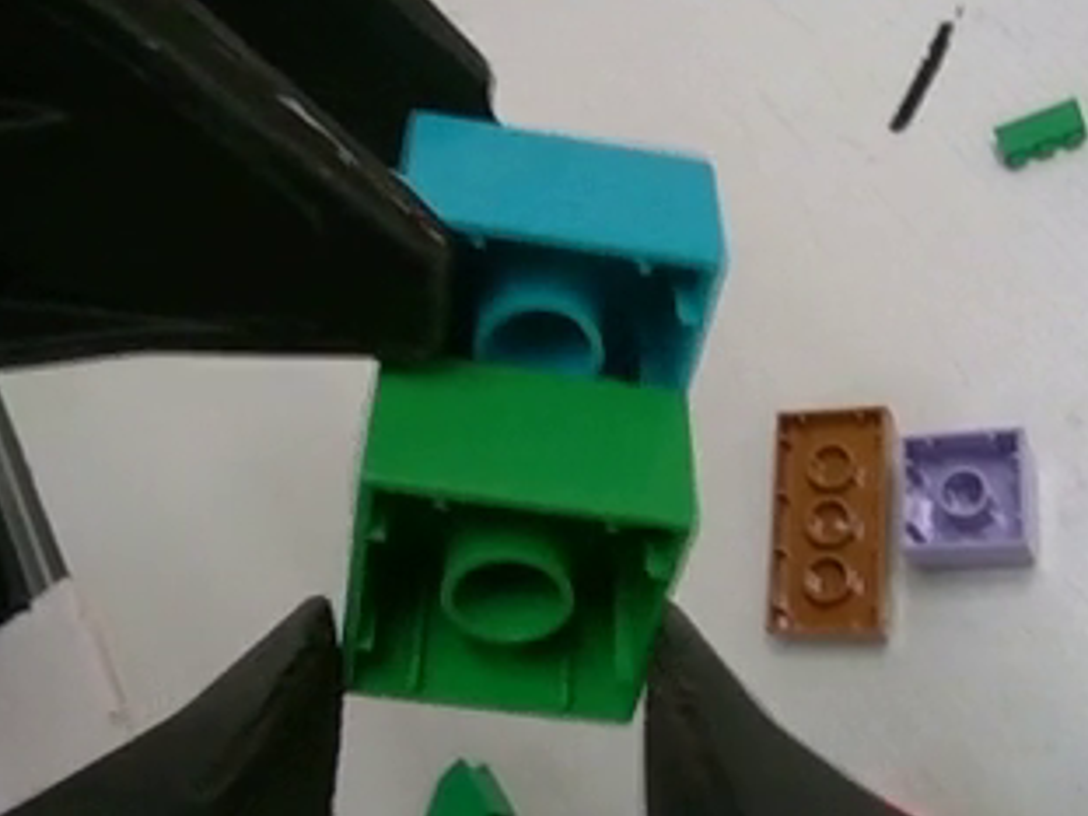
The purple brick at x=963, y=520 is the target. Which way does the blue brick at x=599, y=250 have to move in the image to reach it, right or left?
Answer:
right
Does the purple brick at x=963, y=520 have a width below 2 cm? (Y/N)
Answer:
N
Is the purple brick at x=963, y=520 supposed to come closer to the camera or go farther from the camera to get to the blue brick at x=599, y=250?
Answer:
closer
